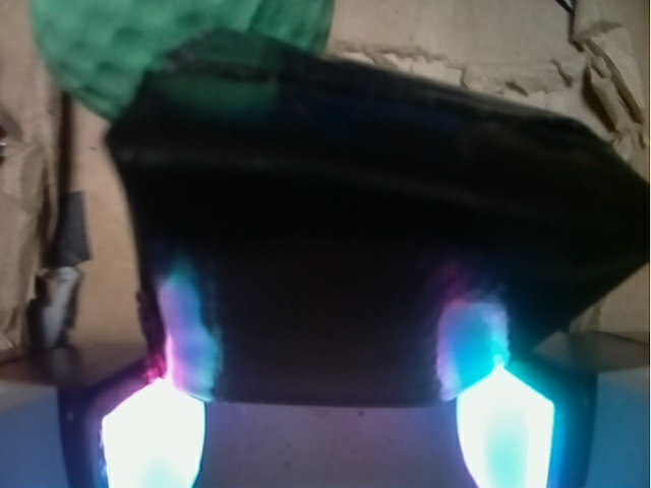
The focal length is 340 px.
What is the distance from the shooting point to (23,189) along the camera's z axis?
6.7cm

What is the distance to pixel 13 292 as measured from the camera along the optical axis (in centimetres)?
6.7

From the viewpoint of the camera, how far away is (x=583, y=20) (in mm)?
63

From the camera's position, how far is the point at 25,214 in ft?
0.219
